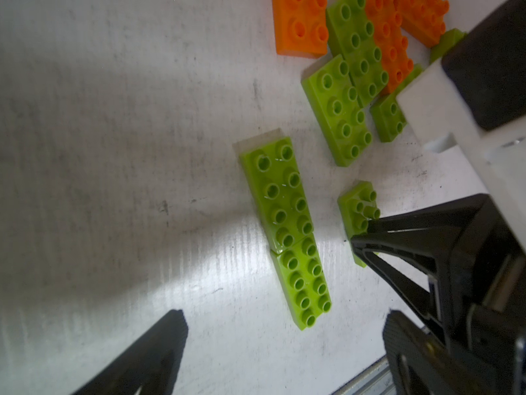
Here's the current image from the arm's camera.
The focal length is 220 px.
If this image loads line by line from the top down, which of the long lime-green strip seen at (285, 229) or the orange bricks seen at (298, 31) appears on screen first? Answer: the orange bricks
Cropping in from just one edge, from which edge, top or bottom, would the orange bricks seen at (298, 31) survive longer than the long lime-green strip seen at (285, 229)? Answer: bottom
